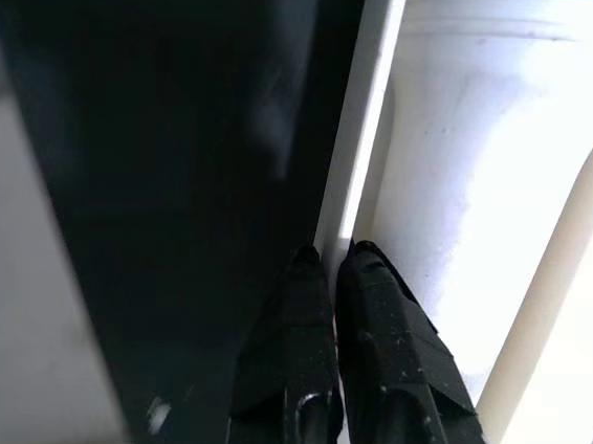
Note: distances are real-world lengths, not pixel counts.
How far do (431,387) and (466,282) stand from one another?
41 millimetres

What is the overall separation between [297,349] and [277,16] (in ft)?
0.241

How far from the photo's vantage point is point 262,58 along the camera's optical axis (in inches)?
3.91

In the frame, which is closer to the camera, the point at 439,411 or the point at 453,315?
the point at 439,411

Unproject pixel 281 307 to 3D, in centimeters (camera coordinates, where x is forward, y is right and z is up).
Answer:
(7.1, -0.3, -1.4)

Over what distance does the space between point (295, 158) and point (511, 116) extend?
0.168 ft

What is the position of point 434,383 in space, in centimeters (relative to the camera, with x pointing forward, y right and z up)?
(6.1, 2.0, -2.3)

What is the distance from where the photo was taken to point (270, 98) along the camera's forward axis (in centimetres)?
10.4

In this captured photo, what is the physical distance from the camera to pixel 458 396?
0.201 ft

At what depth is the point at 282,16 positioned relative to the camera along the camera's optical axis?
0.096 m

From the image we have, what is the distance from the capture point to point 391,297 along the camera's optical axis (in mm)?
74

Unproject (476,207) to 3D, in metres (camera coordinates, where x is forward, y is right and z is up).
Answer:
(0.087, 0.037, 0.003)

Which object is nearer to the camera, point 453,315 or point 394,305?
point 394,305

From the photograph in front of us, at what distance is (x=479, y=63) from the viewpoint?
76 millimetres

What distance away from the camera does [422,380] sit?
60 mm

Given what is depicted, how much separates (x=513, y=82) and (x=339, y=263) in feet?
0.153

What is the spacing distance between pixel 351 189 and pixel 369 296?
21 mm

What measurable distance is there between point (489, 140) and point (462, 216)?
0.052 feet

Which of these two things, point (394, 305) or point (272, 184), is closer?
point (394, 305)

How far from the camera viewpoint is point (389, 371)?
0.062 meters

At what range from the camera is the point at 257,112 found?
0.344 ft
